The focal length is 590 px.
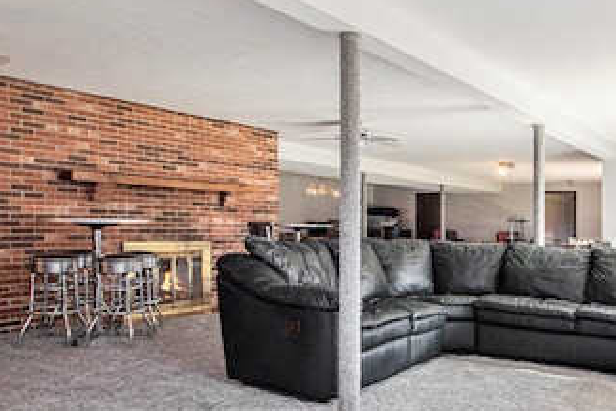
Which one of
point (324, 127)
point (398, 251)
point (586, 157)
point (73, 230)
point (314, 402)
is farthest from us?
point (586, 157)

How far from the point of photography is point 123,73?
572cm

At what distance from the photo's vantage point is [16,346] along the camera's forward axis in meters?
5.35

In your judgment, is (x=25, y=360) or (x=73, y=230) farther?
(x=73, y=230)

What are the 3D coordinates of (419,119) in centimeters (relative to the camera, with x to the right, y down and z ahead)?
(137, -103, 702)

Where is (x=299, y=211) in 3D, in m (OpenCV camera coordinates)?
(-0.12, 0.16, 14.32)

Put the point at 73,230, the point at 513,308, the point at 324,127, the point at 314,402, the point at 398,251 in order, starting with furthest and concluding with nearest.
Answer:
the point at 324,127 > the point at 73,230 > the point at 398,251 > the point at 513,308 > the point at 314,402

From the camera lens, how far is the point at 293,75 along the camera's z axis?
5.41 m

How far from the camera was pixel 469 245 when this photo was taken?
214 inches

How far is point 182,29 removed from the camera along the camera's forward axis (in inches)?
172

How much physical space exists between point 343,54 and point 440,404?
217 centimetres

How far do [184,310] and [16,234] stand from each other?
190 cm

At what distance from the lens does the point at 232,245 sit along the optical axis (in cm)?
793

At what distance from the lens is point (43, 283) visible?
6111mm

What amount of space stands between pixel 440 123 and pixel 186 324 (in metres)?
3.78

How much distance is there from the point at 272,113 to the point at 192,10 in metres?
3.28

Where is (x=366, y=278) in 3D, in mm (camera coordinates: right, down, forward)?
(495, 602, 4794)

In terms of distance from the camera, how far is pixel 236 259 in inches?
167

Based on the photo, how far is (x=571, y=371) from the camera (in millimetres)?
3993

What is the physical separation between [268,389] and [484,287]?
2265 mm

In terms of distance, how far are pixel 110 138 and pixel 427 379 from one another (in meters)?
4.43

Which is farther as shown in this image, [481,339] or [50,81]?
[50,81]

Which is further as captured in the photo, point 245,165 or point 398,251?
point 245,165
